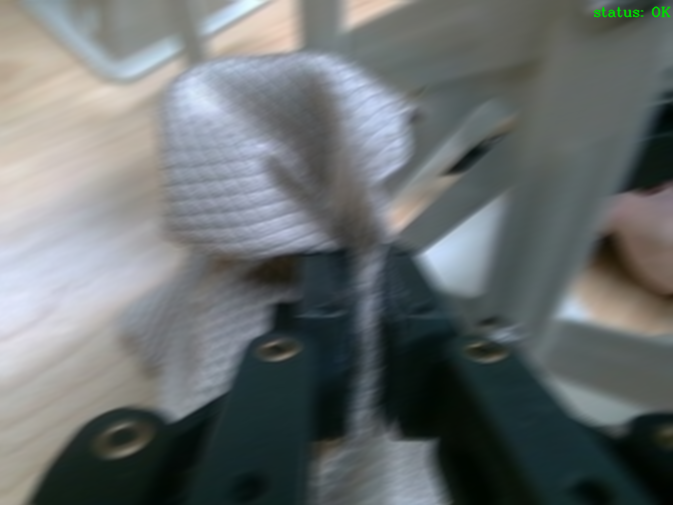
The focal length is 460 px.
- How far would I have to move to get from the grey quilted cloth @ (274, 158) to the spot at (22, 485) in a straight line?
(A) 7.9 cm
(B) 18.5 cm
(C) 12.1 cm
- C
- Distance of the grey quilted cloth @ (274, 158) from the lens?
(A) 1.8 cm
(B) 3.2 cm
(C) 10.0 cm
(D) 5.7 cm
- C
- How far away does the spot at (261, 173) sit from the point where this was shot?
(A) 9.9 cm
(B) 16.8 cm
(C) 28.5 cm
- A
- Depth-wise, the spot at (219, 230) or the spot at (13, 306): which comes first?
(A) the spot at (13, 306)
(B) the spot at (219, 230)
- B
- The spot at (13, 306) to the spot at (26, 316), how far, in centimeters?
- 0.5 cm.
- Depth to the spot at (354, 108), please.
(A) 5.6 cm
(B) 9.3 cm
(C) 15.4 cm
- B
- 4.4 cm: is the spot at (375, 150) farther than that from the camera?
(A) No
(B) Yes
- B
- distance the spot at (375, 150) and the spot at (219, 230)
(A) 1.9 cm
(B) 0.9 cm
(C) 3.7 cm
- C
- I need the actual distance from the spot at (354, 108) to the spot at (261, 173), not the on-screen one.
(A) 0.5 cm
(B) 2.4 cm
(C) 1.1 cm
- B
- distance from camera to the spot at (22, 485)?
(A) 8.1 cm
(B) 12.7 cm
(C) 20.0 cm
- B
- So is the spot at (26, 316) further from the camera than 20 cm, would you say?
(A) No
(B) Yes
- A
